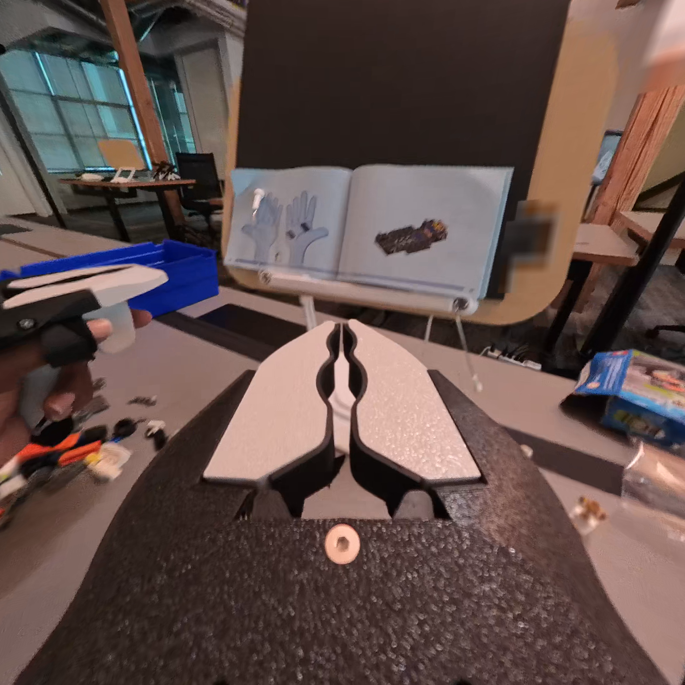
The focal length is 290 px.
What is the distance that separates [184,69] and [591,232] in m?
6.064

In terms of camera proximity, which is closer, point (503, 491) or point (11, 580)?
point (503, 491)

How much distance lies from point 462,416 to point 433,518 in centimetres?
3.0

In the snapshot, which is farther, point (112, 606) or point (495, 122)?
point (495, 122)

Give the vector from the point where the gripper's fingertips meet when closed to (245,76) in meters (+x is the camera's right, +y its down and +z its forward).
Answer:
(-0.100, -0.267, 0.153)

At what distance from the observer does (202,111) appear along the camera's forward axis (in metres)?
4.724

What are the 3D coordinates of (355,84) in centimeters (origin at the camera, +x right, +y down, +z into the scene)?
(1.2, -23.5, 26.2)

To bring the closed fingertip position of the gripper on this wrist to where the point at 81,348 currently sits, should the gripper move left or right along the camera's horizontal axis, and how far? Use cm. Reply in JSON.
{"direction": "left", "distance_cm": 16.9}

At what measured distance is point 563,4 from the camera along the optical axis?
211 mm

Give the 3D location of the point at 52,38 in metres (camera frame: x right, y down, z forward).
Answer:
(-4.124, -4.333, 4.094)

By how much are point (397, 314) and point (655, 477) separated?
1921 millimetres

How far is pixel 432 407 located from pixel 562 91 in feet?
0.924

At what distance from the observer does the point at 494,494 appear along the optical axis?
61 mm

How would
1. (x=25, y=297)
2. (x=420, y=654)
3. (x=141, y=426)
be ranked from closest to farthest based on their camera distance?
(x=420, y=654), (x=25, y=297), (x=141, y=426)

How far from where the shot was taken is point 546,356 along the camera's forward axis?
1.667 meters

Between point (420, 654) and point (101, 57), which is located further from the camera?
point (101, 57)

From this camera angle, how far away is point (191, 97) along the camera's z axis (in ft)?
15.345

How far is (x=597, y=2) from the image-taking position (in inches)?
136.37

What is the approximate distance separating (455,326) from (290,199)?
1.901 m

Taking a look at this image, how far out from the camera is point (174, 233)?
3.167 meters

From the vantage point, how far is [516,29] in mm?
220

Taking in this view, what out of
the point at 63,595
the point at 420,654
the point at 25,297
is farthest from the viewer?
the point at 63,595

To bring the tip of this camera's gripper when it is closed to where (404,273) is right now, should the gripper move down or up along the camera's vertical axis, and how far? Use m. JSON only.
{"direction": "up", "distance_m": 0.052}

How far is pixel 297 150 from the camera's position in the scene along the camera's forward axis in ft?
0.936

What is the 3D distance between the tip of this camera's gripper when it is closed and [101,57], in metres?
7.625

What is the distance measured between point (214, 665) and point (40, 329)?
217 mm

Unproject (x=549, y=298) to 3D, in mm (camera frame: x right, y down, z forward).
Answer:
(168, -36, 234)
